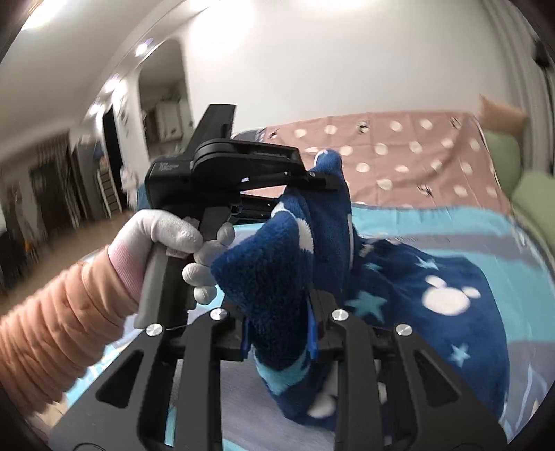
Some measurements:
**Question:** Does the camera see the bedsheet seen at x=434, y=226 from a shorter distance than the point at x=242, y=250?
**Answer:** no

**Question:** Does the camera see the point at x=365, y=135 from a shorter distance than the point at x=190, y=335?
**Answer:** no

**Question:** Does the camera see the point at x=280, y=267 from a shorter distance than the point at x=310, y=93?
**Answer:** yes

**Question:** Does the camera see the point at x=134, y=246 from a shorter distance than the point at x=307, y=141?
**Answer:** yes

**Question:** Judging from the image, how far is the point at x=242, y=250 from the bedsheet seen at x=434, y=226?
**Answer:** The distance separating the point at x=242, y=250 and the bedsheet seen at x=434, y=226 is roughly 777 mm.

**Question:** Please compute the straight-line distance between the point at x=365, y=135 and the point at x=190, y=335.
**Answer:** The vector from the point at x=365, y=135 to the point at x=190, y=335 has a length of 1277 mm.

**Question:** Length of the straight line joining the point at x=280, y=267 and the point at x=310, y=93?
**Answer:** As the crow flies, the point at x=280, y=267 to the point at x=310, y=93 is 1501 mm.

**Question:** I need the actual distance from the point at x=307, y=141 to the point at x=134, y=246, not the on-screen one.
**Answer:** The segment joining the point at x=307, y=141 and the point at x=134, y=246 has a length of 1259 mm.

